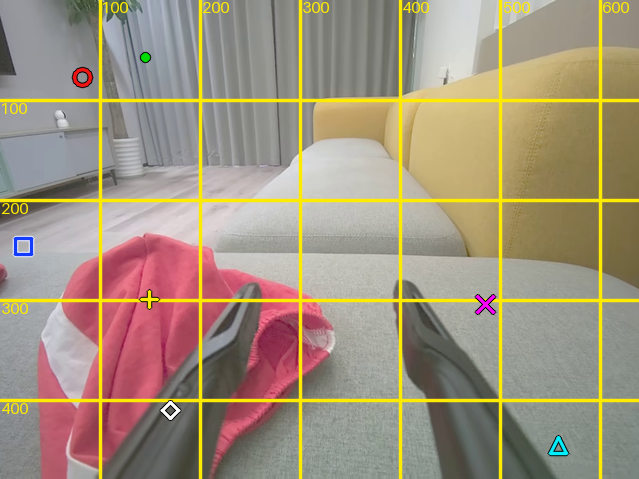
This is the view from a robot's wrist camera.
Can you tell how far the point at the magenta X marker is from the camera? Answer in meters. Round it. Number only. 0.35
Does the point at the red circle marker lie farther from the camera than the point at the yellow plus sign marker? yes
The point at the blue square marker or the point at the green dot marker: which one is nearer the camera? point at the blue square marker
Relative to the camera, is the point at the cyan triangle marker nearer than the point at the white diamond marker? no
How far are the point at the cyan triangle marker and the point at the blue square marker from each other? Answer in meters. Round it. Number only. 2.14
